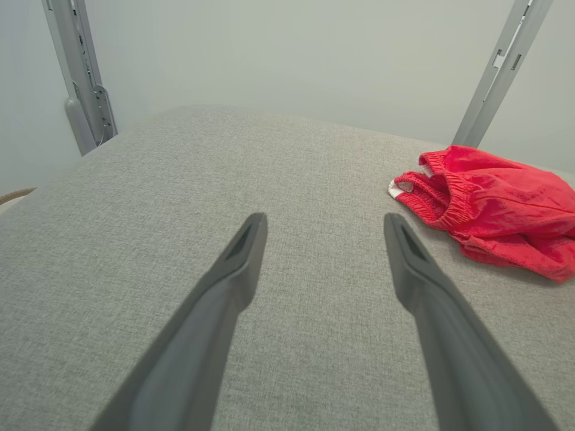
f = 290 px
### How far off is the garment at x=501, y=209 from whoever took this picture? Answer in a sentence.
Measured from the camera, the garment at x=501, y=209 is 224 mm away.

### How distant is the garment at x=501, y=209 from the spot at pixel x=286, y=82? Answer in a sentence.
In the real scene, the spot at pixel x=286, y=82 and the garment at x=501, y=209 are separated by 633 mm, point to point.

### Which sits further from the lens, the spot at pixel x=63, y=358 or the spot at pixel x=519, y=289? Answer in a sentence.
Comparing how far the spot at pixel x=519, y=289 and the spot at pixel x=63, y=358 are from the camera, the farther is the spot at pixel x=519, y=289.

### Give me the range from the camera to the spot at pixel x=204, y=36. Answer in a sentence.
The photo places the spot at pixel x=204, y=36 at a depth of 702 mm.

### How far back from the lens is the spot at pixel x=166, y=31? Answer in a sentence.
The camera sees the spot at pixel x=166, y=31 at a depth of 711 mm.

